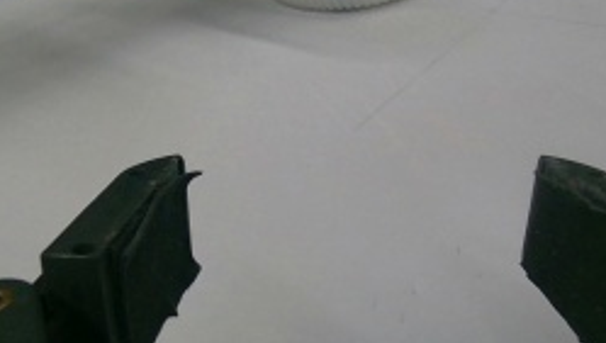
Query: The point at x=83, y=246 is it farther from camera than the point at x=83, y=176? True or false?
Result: false
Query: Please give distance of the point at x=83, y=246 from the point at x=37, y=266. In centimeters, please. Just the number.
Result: 16.4
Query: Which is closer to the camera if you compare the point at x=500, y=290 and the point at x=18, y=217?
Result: point at x=500, y=290
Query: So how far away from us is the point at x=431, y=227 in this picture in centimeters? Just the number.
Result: 18.8
